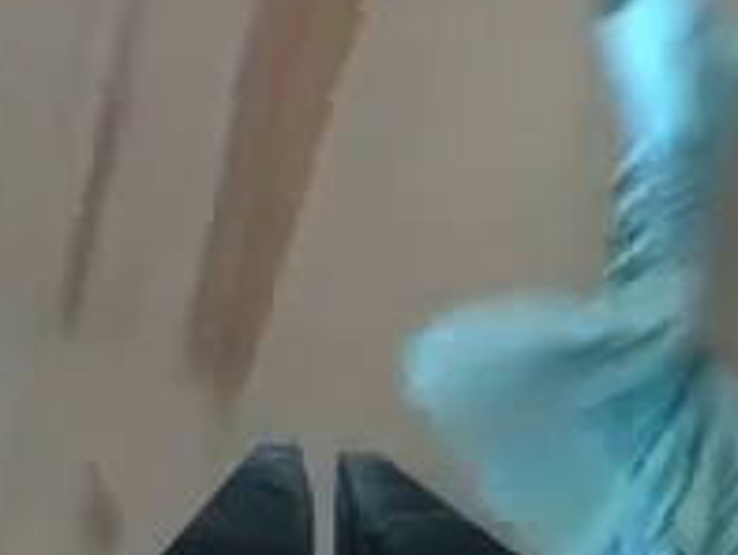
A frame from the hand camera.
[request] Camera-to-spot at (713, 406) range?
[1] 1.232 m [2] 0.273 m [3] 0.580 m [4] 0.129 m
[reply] [4] 0.129 m
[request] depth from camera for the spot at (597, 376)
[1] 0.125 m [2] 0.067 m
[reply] [1] 0.125 m
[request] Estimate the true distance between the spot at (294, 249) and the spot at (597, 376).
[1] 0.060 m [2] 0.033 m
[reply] [2] 0.033 m
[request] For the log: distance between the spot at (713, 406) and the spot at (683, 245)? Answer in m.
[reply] 0.017 m
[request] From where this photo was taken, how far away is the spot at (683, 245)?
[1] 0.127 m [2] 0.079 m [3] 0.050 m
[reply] [1] 0.127 m
